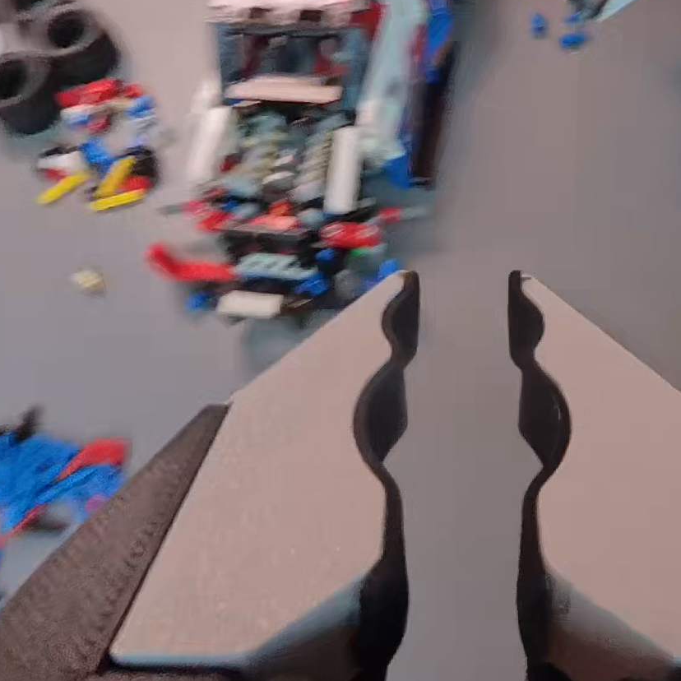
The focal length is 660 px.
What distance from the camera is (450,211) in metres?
0.324

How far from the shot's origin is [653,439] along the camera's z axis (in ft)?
0.273

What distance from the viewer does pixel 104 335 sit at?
0.346 m

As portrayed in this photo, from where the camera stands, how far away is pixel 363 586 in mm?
71

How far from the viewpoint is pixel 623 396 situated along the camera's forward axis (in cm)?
9.1

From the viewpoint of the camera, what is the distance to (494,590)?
248 mm
